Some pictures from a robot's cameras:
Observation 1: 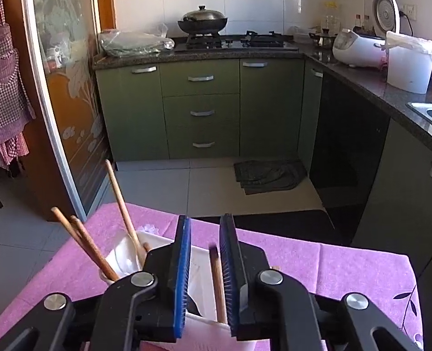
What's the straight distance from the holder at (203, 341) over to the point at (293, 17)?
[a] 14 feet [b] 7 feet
[b] 7 feet

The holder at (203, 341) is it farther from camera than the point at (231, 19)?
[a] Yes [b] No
[b] No

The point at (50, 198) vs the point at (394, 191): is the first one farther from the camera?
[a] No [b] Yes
[b] Yes

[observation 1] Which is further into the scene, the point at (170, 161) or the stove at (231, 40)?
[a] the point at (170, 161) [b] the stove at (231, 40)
[a] the point at (170, 161)

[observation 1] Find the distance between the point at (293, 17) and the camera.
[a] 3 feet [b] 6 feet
[b] 6 feet

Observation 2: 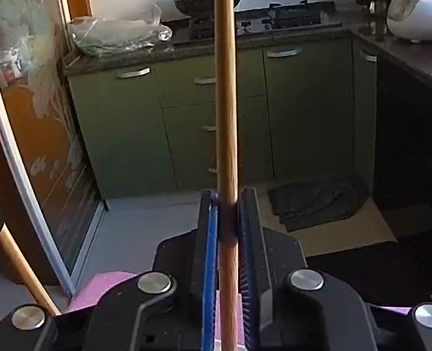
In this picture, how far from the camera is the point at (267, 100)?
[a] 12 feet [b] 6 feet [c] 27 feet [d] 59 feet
[b] 6 feet

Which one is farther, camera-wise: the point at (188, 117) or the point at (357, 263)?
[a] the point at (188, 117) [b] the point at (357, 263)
[a] the point at (188, 117)

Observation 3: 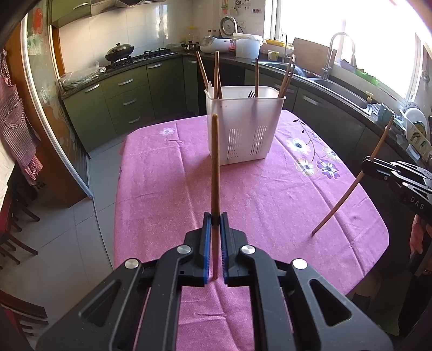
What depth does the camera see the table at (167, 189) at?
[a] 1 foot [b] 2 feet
[a] 1 foot

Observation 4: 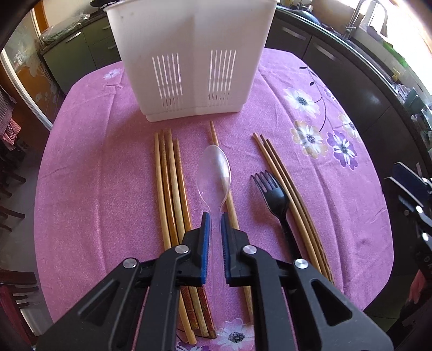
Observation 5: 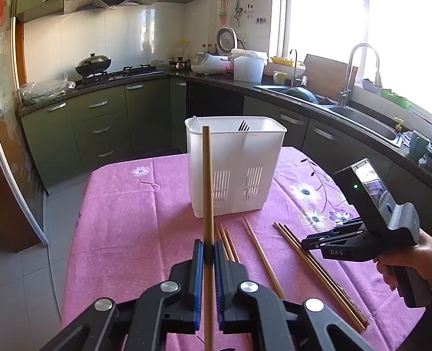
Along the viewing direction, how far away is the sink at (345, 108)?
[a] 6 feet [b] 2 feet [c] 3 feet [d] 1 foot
[c] 3 feet

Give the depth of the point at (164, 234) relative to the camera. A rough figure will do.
1 foot

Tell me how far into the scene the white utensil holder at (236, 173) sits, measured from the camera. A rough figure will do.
1 foot

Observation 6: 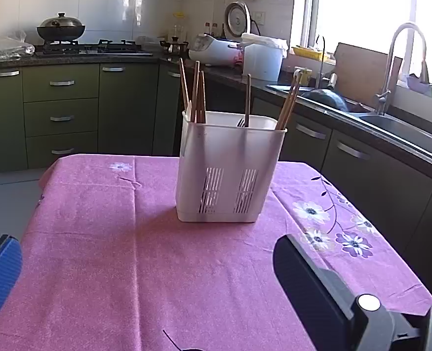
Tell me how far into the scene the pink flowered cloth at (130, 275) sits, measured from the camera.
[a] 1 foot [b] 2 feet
[a] 1 foot

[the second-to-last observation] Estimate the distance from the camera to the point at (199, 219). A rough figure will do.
1 foot

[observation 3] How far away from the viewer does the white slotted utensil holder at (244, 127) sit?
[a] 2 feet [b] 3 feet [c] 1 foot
[c] 1 foot

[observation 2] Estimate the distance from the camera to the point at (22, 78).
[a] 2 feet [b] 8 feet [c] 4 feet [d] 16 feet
[c] 4 feet

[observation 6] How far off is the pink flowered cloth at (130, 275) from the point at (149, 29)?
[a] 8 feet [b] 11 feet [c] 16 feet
[a] 8 feet

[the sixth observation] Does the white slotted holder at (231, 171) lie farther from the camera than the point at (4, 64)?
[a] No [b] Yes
[a] No

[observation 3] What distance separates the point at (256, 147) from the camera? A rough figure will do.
1 foot

